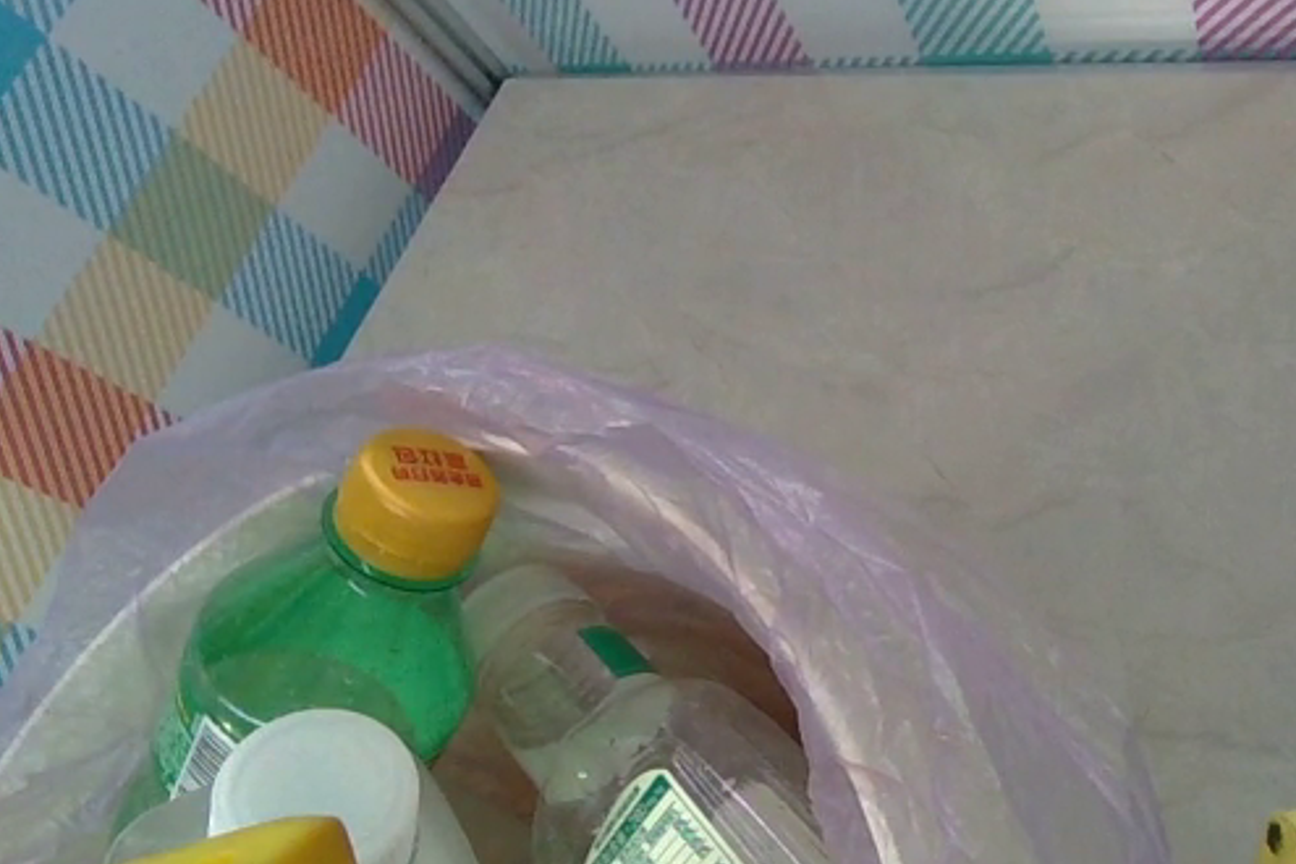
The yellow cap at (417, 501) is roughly 2.8 centimetres across.
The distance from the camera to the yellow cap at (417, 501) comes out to 20.0 centimetres.
